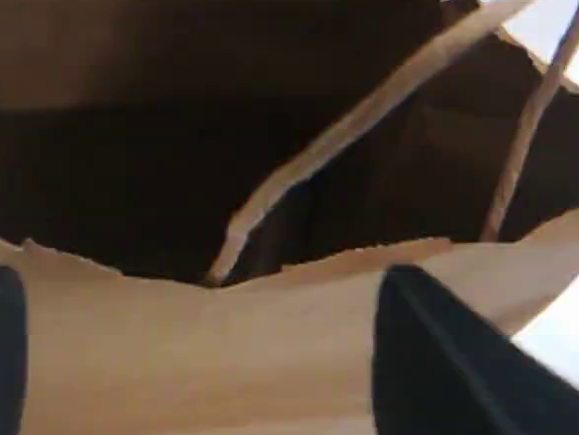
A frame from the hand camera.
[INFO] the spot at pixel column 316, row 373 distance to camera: 25 centimeters.
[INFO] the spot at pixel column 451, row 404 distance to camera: 10 centimeters.
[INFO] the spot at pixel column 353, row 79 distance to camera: 39 centimeters.
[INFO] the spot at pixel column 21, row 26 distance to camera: 36 centimeters.
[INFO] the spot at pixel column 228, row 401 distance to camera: 25 centimeters.
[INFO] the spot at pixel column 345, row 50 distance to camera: 38 centimeters.
